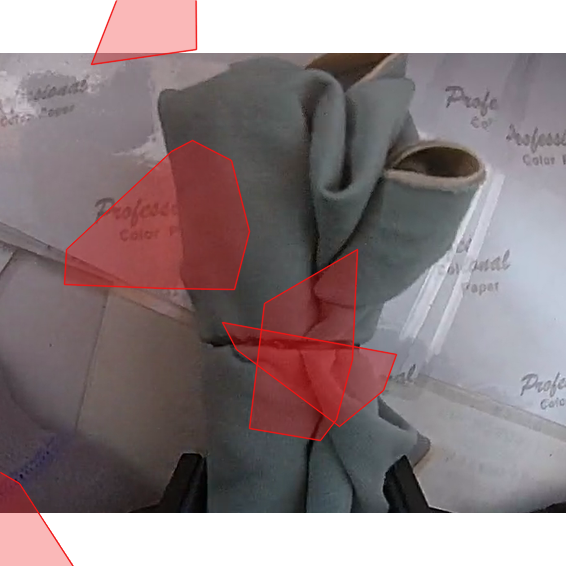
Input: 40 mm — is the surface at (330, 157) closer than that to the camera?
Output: nope
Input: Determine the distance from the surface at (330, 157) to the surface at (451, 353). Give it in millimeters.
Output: 82 mm
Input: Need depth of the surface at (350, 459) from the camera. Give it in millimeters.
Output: 93 mm
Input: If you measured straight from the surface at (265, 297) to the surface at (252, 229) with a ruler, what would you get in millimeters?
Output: 13 mm
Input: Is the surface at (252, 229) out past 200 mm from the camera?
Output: nope
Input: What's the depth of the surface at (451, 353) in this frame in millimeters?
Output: 140 mm
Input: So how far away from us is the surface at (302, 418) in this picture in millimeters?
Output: 95 mm
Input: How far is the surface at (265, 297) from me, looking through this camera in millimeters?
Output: 92 mm
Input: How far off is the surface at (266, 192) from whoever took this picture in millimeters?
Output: 89 mm
